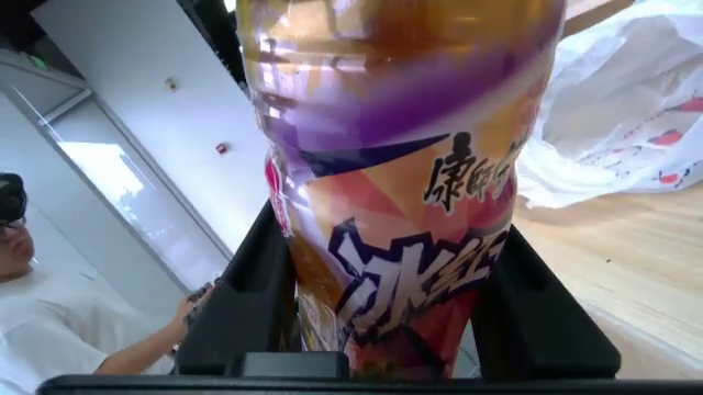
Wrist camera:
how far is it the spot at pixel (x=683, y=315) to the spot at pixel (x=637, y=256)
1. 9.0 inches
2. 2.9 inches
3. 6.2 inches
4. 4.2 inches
2

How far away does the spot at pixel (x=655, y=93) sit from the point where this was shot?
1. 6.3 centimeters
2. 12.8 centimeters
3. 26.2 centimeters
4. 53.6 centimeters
4

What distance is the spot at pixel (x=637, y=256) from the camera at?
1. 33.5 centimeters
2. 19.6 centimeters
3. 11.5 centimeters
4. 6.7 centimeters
1

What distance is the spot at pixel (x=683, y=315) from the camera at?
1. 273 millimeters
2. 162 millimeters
1

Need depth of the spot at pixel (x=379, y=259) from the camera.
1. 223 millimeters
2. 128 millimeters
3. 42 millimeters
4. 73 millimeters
4

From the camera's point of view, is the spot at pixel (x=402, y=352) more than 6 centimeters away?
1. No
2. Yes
2

